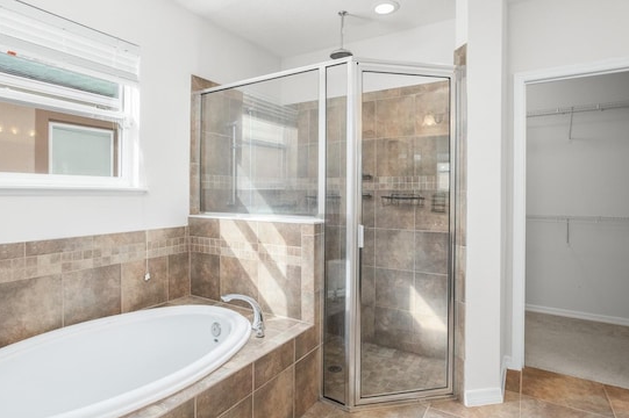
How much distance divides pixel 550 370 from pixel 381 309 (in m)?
1.34

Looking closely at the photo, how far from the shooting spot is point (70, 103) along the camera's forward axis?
82.0 inches

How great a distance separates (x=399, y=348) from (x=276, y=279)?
0.89 meters

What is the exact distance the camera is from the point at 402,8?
269cm

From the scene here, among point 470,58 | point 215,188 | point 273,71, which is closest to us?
point 470,58

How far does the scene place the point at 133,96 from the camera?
240cm

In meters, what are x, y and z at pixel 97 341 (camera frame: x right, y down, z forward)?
(-1.17, 0.71, 2.00)

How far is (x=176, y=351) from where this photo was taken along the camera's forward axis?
7.30ft

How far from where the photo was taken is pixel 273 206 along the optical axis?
95.9 inches

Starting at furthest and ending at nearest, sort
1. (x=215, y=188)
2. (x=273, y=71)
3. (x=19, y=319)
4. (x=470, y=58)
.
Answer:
(x=273, y=71) → (x=215, y=188) → (x=470, y=58) → (x=19, y=319)

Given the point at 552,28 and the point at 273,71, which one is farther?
the point at 273,71

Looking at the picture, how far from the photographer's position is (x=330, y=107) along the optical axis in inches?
87.4

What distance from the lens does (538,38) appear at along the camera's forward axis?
2.54 metres

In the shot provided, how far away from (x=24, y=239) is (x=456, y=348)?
246 centimetres

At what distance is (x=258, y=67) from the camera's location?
3390 mm

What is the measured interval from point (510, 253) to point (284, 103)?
1.87 meters

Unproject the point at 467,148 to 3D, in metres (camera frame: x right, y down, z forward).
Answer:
(0.90, -0.36, 2.22)

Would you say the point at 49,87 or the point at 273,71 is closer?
the point at 49,87

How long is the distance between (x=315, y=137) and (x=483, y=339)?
5.12 ft

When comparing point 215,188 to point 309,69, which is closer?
point 309,69

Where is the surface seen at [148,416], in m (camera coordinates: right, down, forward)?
(-0.56, 0.70, 1.27)

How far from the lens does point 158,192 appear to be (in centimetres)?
253

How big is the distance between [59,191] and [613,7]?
135 inches
